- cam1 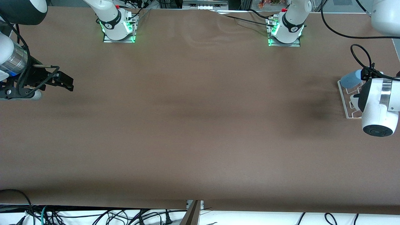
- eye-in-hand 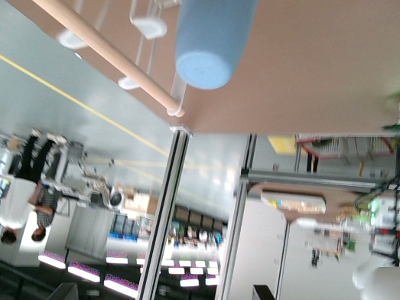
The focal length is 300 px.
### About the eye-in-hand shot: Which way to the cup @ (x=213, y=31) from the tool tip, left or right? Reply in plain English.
Relative to the end effector, the cup @ (x=213, y=31) falls on the right.

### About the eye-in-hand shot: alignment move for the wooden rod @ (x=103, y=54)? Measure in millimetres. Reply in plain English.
The in-plane displacement between the gripper axis and the wooden rod @ (x=103, y=54) amounts to 58 mm left and 157 mm up.

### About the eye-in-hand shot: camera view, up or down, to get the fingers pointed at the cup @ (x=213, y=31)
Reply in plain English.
In the camera picture, the vertical way to aim at the cup @ (x=213, y=31) is up.

